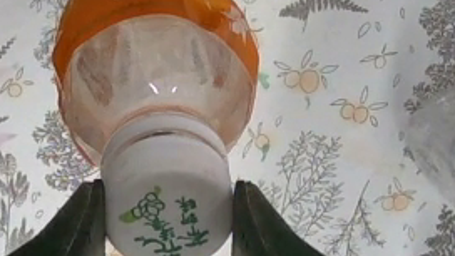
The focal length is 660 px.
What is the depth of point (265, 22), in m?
0.358
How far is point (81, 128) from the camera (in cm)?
17.9
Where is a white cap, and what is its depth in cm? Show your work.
Position in the image: (168, 189)
Opposite edges: (106, 196), (231, 185)
Apparent span = √((231 - 106)² + (196 - 185)²) = 125 px
Physical span ≈ 2.8 cm
Depth = focal length × physical span / apparent span = 660 × 2.8 / 125 = 14.8 cm
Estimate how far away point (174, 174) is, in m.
0.148
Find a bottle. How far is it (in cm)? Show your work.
Position in the image: (156, 54)
Opposite edges: (71, 129), (251, 105)
Apparent span = √((251 - 71)² + (129 - 105)²) = 182 px
Physical span ≈ 5.0 cm
Depth = focal length × physical span / apparent span = 660 × 5.0 / 182 = 18.1 cm
